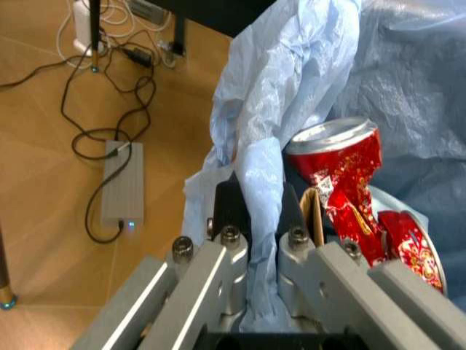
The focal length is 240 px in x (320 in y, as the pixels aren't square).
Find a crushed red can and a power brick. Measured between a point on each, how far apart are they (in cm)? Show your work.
Crushed red can: pixel (342, 164), depth: about 13.7 cm
Power brick: pixel (120, 182), depth: about 83.4 cm
Gap in the image plane: about 45.7 cm
Depth gap = 83.4 - 13.7 = 69.7 cm
Distance = sqrt(gap in the image plane^2 + depth gap^2) = sqrt(45.7^2 + 69.7^2) = 83.3 cm
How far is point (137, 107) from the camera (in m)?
1.06
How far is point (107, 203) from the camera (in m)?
0.79
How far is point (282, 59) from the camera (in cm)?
11.4
